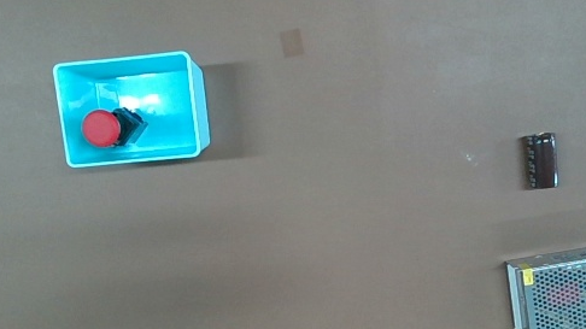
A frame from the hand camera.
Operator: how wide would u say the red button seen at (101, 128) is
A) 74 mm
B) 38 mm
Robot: B
